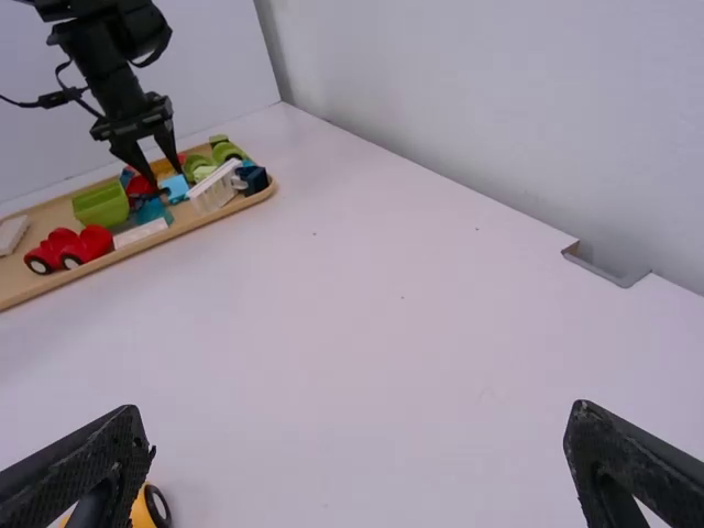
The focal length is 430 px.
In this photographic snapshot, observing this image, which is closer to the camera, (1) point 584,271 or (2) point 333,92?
(1) point 584,271

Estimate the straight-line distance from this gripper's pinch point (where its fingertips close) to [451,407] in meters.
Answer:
0.209

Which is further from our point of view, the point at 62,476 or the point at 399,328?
the point at 399,328

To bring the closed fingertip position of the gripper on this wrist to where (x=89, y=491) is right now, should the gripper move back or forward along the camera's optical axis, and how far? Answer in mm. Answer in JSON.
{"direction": "back", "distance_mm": 18}

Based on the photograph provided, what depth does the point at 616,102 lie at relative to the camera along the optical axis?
1.110ft

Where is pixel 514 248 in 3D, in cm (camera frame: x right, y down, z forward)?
(15.1, -2.0, 40.5)

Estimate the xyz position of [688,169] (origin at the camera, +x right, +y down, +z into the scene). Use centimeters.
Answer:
(24.6, -7.3, 31.4)

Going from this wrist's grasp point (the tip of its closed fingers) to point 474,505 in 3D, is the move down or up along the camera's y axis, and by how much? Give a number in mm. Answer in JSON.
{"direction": "down", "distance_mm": 95}

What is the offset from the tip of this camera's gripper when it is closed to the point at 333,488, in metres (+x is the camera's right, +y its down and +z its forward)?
(-0.012, 0.096, 0.161)

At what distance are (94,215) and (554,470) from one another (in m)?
0.551

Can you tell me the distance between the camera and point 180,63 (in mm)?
783

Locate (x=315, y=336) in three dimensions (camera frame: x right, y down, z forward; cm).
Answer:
(-3.2, 5.6, 35.9)

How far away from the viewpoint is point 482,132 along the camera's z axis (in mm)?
481

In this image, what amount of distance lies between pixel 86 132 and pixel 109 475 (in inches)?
33.12

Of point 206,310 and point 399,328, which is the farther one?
point 206,310

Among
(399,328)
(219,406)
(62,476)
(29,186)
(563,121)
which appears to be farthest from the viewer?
(29,186)

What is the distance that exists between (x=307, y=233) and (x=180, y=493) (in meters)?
0.288

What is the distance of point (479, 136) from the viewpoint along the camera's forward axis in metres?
0.490

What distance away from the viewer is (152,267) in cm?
48.7

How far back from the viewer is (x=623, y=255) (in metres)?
0.389

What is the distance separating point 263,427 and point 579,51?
380 mm

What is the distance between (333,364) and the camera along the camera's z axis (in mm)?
332

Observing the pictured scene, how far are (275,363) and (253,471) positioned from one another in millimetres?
87

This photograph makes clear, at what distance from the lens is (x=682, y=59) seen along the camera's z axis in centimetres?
28.8

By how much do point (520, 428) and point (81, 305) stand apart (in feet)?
1.439

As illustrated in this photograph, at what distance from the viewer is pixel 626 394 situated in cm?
27.1

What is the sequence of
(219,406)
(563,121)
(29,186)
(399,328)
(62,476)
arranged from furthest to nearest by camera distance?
(29,186), (563,121), (399,328), (219,406), (62,476)
